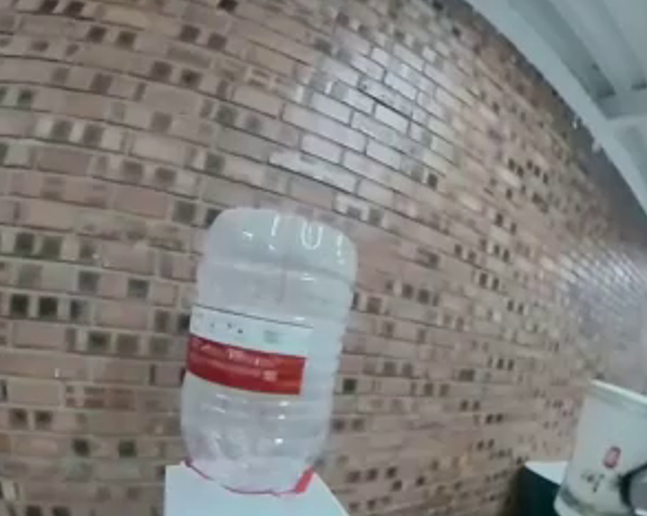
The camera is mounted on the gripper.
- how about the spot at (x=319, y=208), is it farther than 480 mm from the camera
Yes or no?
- Yes.
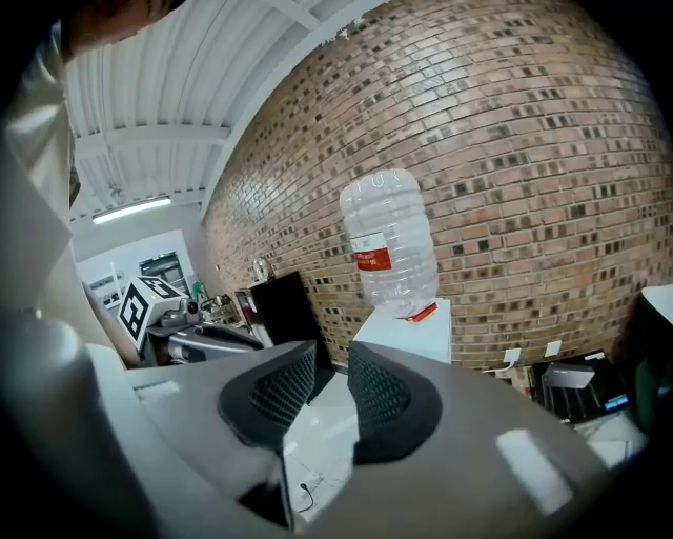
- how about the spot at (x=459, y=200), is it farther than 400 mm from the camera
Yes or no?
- Yes.
